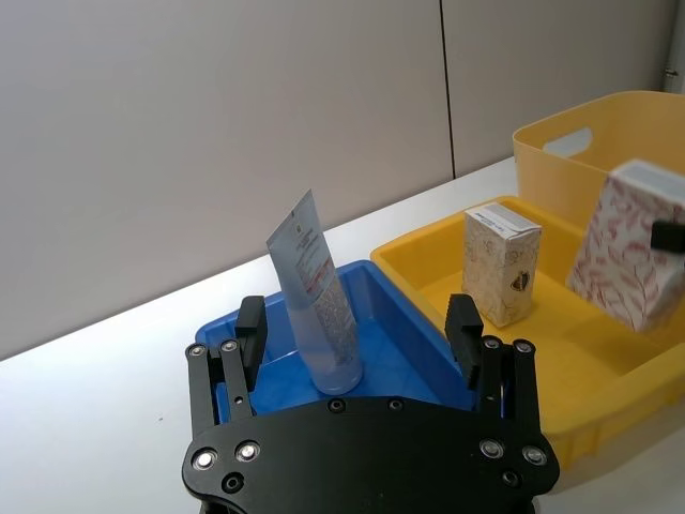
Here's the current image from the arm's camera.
Depth of the standing pale-blue tube @ 318,295 from the viewer?
[1] 133 mm
[2] 273 mm
2
Depth of the spot at 617,138 from the viewer?
[1] 813 mm
[2] 519 mm
[3] 332 mm
2
Depth of the spot at 518,230 from the viewer?
[1] 523 mm
[2] 322 mm
2
Depth of the spot at 320,328 from the viewer?
[1] 133 mm
[2] 280 mm
[3] 91 mm
[4] 193 mm
2
Depth of the spot at 360,195 from the viewer?
[1] 584 mm
[2] 943 mm
1
